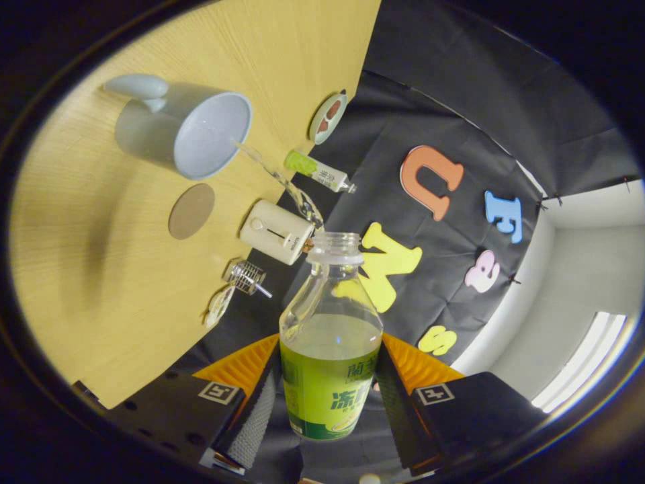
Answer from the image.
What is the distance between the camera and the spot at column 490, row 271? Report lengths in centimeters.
It's roughly 90.5 cm from the lens.
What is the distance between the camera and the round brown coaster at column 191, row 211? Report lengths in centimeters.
It's roughly 30.7 cm from the lens.
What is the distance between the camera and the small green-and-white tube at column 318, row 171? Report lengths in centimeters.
It's roughly 52.5 cm from the lens.
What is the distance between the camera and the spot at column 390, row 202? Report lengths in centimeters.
It's roughly 80.8 cm from the lens.
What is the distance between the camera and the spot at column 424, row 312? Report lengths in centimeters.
It's roughly 91.8 cm from the lens.
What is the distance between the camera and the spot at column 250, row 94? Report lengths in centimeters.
It's roughly 24.1 cm from the lens.
